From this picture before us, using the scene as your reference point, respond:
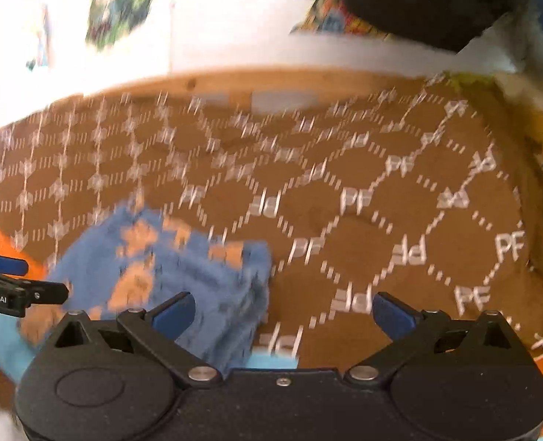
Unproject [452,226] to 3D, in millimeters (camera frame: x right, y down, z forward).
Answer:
(160, 4, 208)

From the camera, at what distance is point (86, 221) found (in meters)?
0.326

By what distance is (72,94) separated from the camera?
0.634m

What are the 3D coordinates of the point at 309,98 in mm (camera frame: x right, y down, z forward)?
(73, -241, 506)

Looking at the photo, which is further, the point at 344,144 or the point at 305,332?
the point at 344,144

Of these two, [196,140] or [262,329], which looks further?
[196,140]

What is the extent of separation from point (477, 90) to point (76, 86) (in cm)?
99.0

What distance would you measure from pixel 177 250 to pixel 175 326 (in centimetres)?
15.8

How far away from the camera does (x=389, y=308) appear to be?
4.35 inches

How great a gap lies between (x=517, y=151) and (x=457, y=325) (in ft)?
0.988

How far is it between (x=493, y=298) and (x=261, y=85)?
52.1 cm

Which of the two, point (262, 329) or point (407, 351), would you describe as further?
point (262, 329)

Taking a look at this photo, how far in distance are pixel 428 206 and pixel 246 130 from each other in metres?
0.341

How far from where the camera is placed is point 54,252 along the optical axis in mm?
276

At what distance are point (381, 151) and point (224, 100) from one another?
36.9 centimetres

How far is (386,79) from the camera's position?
0.451 m

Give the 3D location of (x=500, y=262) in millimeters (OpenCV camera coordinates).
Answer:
(188, 33, 169)

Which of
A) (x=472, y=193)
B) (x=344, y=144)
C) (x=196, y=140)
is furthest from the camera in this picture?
(x=196, y=140)

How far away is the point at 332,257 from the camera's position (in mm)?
241

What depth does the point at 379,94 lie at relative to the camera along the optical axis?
43.6cm

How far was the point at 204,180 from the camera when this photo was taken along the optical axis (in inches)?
13.84

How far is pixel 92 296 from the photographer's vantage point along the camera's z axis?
8.22 inches

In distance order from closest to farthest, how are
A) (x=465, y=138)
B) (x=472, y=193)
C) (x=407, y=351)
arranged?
(x=407, y=351), (x=472, y=193), (x=465, y=138)
